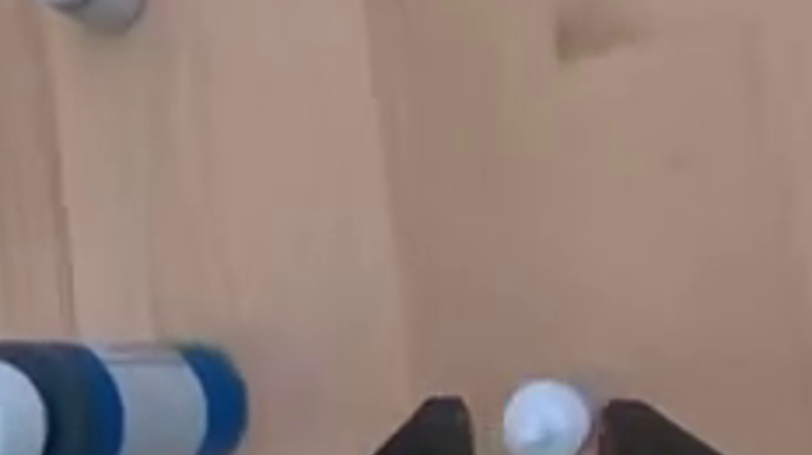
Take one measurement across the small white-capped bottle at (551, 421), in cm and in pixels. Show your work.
Real span ~ 1.9 cm
Opposite edges: (505, 421), (593, 421)
Apparent span = 593 - 505 = 88 px
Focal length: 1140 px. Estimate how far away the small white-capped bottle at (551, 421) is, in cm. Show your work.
Distance = focal length * real span / apparent span = 1140 * 1.9 / 88 = 24.6 cm
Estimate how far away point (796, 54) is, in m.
0.256
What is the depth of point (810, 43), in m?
0.255
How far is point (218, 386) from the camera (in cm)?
27.5
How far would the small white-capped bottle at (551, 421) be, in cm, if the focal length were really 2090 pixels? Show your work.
Distance = focal length * real span / apparent span = 2090 * 1.9 / 88 = 45.1 cm
